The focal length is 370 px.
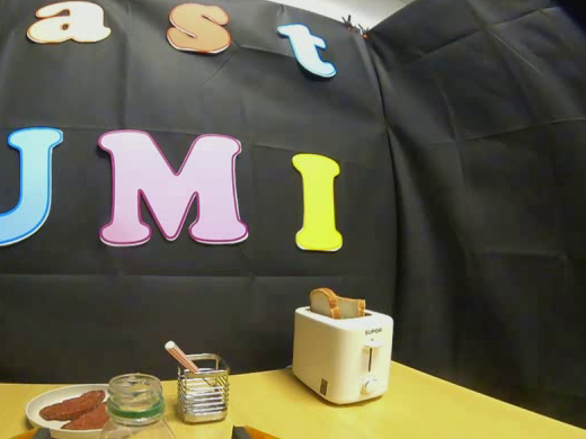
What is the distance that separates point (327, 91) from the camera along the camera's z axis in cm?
115.1

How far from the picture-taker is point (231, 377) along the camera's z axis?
0.68 metres

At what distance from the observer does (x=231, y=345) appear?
79.5 centimetres

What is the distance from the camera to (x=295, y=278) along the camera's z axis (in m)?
0.92

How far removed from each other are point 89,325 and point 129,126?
0.53 metres

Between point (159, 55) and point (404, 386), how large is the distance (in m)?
1.05

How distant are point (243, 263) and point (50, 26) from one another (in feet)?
2.98

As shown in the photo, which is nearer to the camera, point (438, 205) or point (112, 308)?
point (112, 308)

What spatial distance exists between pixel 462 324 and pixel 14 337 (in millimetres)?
1177

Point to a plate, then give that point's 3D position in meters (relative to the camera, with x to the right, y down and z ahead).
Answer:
[51,399], at (-0.372, 0.333, 0.432)

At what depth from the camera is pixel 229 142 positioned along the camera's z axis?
90.2 centimetres

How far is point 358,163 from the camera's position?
1136 mm

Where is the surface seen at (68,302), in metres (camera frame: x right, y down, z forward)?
(-0.446, 0.186, 0.622)

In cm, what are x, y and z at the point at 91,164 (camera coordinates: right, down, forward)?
(-42.0, -15.2, 71.1)

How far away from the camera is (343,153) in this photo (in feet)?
3.64

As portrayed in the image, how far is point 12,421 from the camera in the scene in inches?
13.19

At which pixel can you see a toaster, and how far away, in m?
(344, 350), 0.566 m

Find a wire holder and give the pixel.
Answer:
(202, 387)

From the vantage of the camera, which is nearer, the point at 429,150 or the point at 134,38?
the point at 134,38

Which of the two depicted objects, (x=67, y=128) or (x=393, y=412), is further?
(x=67, y=128)
